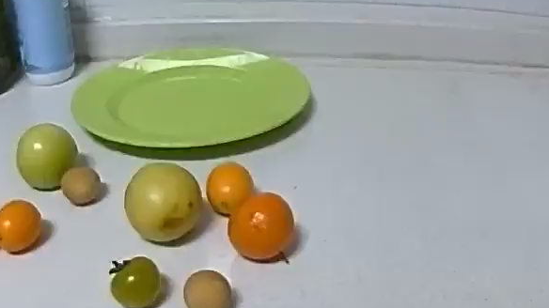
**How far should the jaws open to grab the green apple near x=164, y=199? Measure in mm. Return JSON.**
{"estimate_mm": 48}

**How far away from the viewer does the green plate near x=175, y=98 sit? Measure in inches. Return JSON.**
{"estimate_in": 21.9}

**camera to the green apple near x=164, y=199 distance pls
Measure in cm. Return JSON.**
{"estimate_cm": 34.7}

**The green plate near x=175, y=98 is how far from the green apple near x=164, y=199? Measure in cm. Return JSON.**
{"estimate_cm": 22.8}

